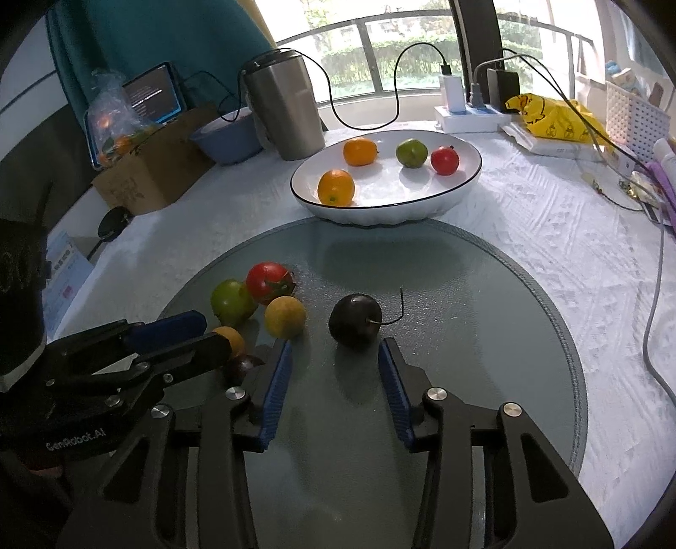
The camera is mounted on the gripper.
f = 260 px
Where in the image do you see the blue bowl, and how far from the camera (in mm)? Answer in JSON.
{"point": [228, 137], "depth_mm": 361}
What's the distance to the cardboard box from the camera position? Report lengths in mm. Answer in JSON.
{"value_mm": 336}
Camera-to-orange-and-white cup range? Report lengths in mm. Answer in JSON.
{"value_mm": null}
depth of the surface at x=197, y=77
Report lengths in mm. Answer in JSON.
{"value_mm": 401}
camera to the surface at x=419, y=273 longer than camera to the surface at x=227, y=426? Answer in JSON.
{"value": true}
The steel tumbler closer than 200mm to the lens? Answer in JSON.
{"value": false}
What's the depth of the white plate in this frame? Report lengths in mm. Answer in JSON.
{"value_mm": 157}
